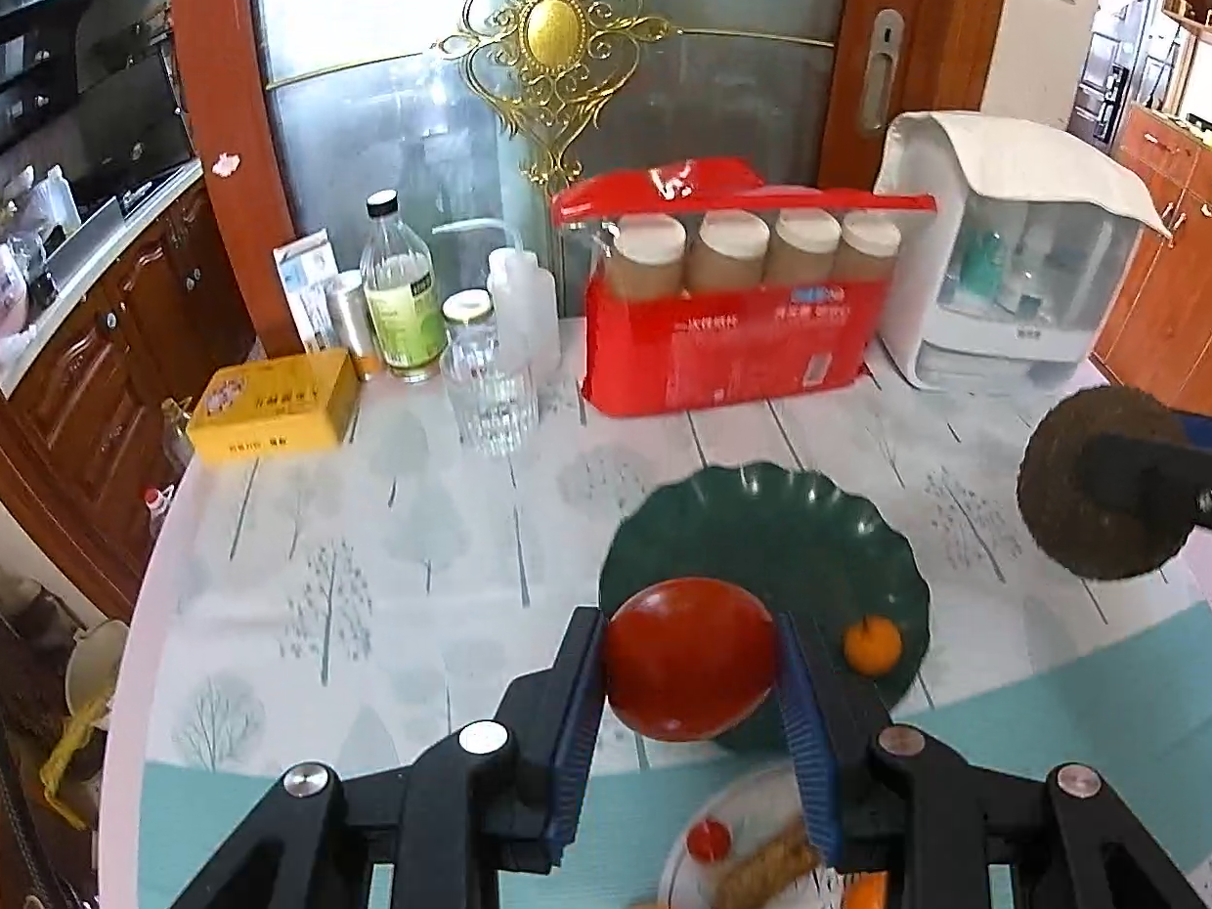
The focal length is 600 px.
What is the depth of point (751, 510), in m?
0.481
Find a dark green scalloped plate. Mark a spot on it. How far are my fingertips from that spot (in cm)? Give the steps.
Where the fingertips would meet: pixel (681, 631), depth: about 13.1 cm
Dark green scalloped plate: pixel (808, 546), depth: about 46.6 cm
Ahead = object depth - fingertip depth = 46.6 - 13.1 = 33.5 cm
Right of the fingertips: about 10.0 cm
Down from the fingertips: about 2.2 cm
Total distance = sqrt(ahead^2 + right^2 + down^2) = sqrt(33.5^2 + 10.0^2 + 2.2^2) = 35.0 cm
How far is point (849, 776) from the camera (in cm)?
7.3
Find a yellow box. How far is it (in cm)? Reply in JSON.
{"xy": [297, 401], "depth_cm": 48.9}
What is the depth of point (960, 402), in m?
0.613
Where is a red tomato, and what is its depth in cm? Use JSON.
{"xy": [711, 838], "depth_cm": 30.4}
